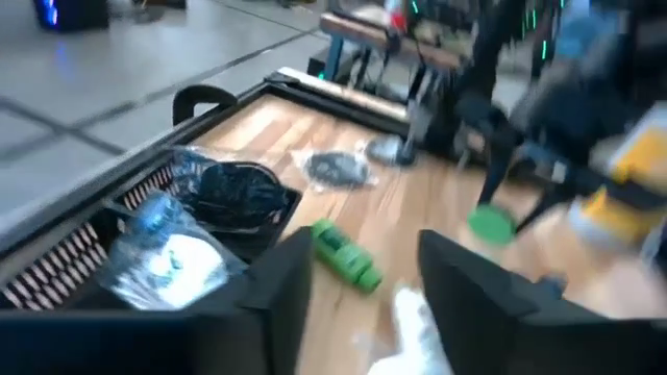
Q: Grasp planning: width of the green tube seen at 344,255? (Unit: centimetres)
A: Probably around 3.7 cm.
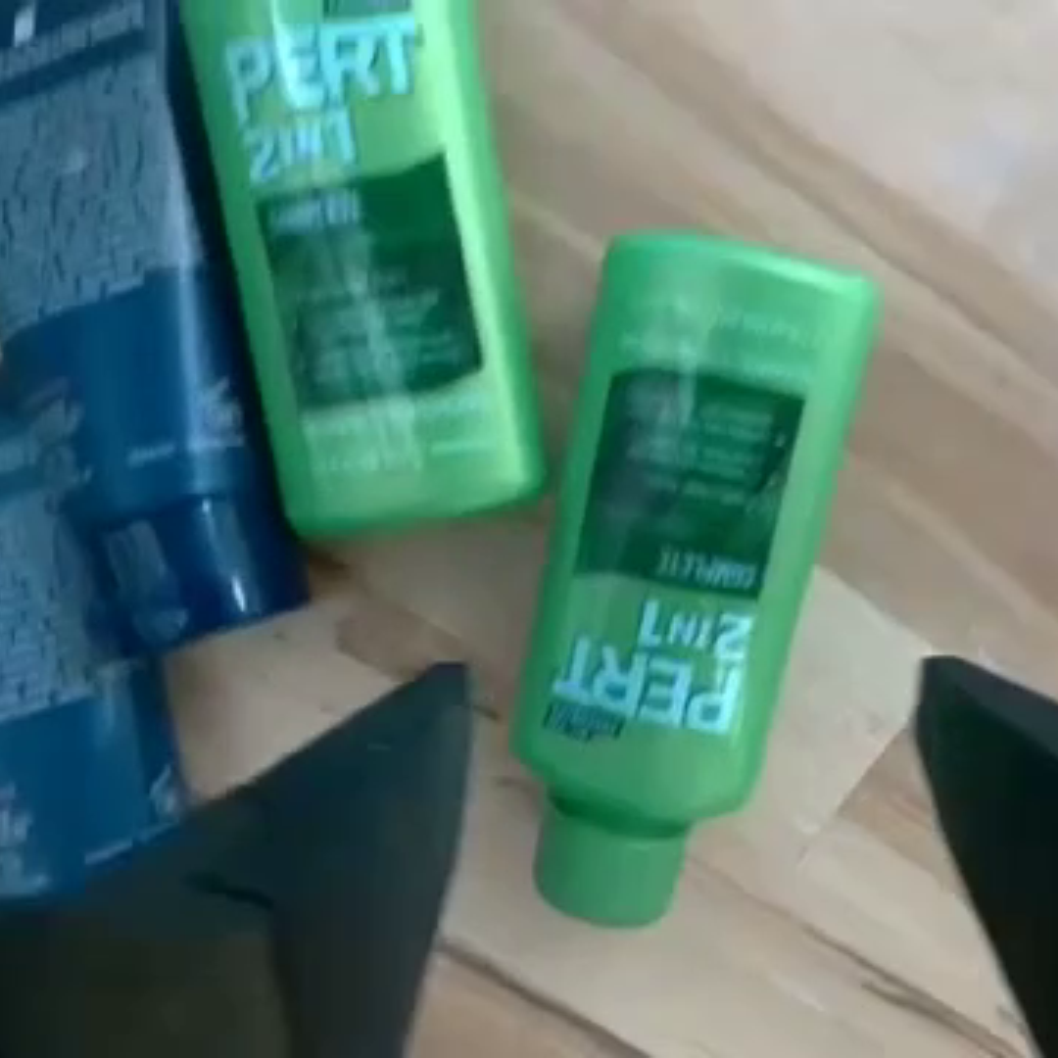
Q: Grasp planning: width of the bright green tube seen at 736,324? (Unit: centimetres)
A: Probably around 3.3 cm.
